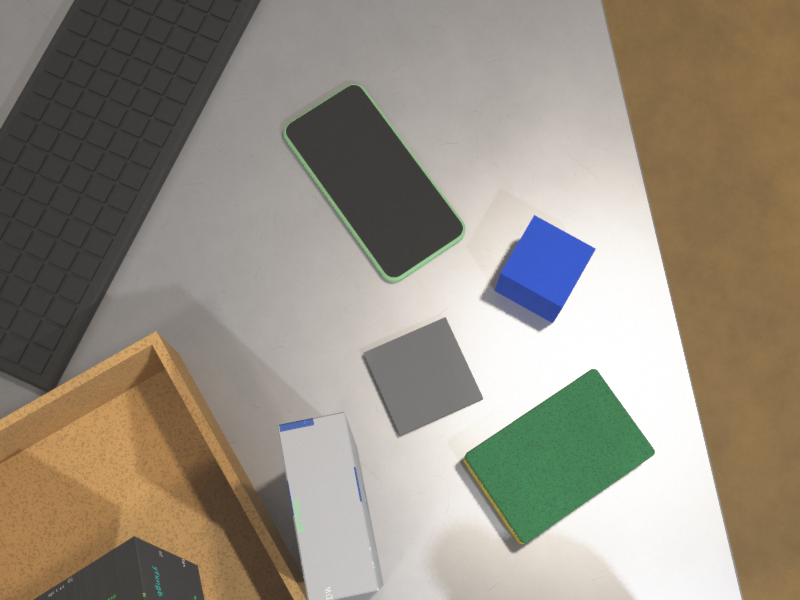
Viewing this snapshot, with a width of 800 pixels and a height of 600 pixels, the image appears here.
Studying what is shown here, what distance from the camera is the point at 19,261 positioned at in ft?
2.622

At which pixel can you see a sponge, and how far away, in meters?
(558, 456), 0.753 meters

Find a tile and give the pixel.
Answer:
[423,376]

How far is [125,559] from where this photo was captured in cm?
61.9

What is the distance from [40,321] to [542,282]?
0.362 metres

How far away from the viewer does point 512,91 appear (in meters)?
0.847

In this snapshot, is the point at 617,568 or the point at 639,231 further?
the point at 639,231

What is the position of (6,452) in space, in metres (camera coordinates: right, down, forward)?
(-0.275, 0.106, 0.758)

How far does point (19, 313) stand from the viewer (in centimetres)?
79.0

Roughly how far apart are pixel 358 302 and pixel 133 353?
0.172 metres

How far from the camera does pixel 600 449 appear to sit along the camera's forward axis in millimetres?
754

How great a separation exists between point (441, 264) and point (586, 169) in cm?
13.5

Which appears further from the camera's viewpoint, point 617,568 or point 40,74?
point 40,74

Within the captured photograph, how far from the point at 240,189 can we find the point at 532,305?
9.37 inches

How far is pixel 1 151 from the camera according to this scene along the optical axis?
0.817m

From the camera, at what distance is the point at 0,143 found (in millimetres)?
822

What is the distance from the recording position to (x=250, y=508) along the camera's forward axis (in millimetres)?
696

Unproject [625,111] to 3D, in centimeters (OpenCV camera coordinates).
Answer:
(17.5, -14.6, 84.3)
